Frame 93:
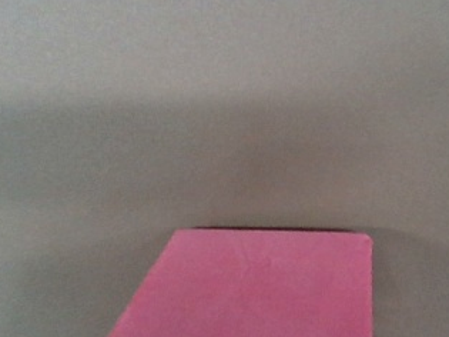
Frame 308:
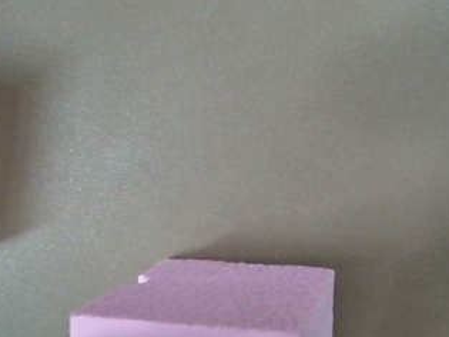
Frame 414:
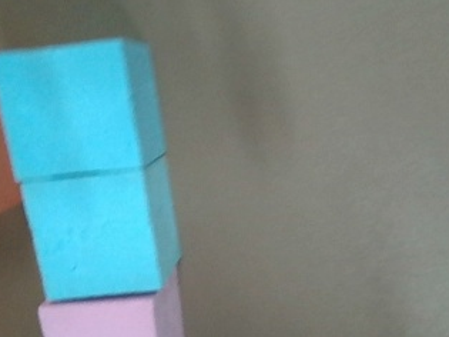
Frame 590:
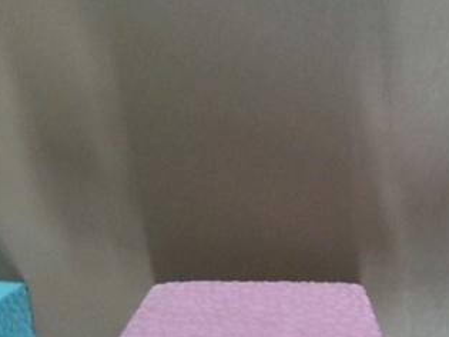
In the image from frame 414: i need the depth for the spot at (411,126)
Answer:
Approx. 12.0 in
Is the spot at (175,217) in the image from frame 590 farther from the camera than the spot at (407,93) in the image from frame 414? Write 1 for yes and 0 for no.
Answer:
0
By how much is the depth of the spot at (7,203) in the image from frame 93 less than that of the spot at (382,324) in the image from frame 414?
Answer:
5.6 in
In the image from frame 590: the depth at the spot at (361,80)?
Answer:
Approx. 6.2 in
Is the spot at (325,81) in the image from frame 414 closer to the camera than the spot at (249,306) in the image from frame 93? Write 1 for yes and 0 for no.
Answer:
0
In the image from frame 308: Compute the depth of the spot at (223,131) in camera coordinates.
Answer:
Approx. 7.4 in
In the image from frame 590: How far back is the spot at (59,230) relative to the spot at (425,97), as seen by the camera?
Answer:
Approx. 1.7 in
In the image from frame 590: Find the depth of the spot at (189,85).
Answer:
Approx. 6.9 in
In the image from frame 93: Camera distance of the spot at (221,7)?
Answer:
Approx. 6.0 in
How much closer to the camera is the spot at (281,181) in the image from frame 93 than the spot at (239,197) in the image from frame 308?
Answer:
1.0 in
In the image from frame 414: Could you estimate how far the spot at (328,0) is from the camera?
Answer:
Approx. 11.7 in
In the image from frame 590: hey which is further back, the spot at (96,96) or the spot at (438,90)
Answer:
The spot at (96,96)
